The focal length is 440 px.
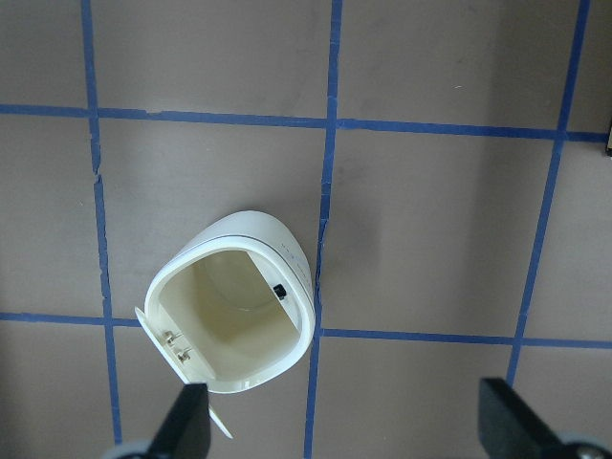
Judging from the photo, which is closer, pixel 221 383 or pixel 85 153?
pixel 221 383

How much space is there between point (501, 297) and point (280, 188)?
0.28 meters

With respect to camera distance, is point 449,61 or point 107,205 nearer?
point 449,61

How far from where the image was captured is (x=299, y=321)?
0.36 m

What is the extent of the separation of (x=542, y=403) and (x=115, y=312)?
52.4 cm

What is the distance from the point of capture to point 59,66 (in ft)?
1.43

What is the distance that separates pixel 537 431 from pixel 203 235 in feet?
1.06

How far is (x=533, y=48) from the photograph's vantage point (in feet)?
1.40

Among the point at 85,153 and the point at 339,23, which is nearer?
the point at 339,23

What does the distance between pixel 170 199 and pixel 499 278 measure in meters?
0.37

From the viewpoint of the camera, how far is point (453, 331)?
513 millimetres

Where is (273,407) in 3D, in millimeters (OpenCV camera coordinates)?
(-48, 223, 544)

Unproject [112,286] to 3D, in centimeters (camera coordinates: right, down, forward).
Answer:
(-22.7, 6.8, 50.2)

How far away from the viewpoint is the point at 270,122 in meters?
0.45

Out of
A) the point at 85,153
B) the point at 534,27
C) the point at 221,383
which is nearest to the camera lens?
the point at 221,383

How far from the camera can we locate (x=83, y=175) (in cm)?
46.6

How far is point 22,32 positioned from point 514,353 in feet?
2.06

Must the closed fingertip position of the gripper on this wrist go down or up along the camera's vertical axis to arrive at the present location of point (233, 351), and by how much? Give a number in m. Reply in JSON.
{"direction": "down", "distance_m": 0.061}

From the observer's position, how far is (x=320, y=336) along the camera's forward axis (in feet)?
1.69

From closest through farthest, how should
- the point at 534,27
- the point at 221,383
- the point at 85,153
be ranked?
the point at 221,383
the point at 534,27
the point at 85,153

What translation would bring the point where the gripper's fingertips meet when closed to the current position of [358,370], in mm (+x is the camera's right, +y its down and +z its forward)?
(45, 112, 369)

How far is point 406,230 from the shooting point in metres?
0.48

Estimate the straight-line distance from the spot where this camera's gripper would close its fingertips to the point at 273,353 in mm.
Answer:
245

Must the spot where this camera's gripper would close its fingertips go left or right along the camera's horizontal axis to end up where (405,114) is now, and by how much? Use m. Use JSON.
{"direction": "right", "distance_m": 0.084}

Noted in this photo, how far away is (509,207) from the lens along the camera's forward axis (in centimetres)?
47.1

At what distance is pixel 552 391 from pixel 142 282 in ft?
1.65

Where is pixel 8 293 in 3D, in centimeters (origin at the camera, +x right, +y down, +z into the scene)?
(-34.9, 7.7, 50.6)
